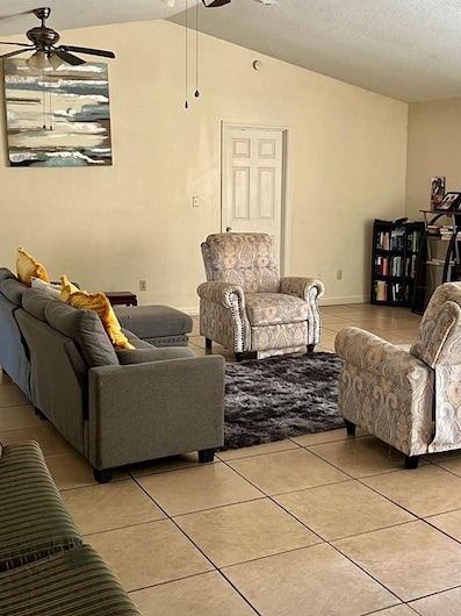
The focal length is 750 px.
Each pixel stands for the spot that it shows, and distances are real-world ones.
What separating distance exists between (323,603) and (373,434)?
1.58 meters

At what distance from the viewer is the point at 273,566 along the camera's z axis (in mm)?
3121

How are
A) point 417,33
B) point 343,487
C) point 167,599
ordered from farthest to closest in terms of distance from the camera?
point 417,33, point 343,487, point 167,599

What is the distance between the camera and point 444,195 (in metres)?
8.64

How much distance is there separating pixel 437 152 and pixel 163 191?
333 centimetres

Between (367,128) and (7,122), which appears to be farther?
(367,128)

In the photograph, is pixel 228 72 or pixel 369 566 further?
pixel 228 72

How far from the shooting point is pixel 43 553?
227cm

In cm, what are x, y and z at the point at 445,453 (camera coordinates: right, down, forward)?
(125, 84, 436)

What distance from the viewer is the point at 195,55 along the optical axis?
801cm

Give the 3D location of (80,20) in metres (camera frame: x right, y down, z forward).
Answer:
(-1.35, -2.59, 6.70)

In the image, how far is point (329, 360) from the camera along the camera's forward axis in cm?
638

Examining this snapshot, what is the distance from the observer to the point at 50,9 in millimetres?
5820

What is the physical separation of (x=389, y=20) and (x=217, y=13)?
1.87 metres

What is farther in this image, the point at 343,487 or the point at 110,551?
the point at 343,487

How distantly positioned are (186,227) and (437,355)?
4815 millimetres

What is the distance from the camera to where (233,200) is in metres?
8.53

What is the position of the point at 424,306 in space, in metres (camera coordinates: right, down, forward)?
(2.33, -0.02, 8.96)

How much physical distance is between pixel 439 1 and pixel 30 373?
13.1ft

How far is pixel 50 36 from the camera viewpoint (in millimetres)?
5371

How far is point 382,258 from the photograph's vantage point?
9024mm

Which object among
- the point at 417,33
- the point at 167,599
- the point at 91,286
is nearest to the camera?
the point at 167,599

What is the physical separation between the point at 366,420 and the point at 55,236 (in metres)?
4.44
